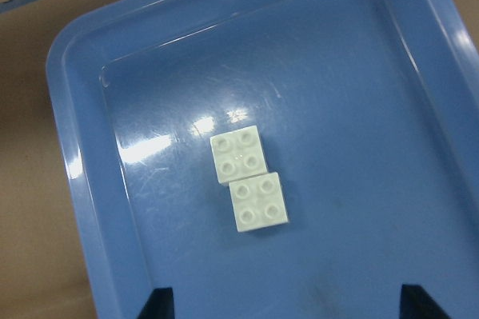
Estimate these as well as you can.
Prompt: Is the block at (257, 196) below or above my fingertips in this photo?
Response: Above.

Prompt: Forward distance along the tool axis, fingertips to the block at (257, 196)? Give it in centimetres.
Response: 6.9 cm.

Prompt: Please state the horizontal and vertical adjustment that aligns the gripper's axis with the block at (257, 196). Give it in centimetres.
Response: Left by 1.3 cm, up by 3.1 cm.

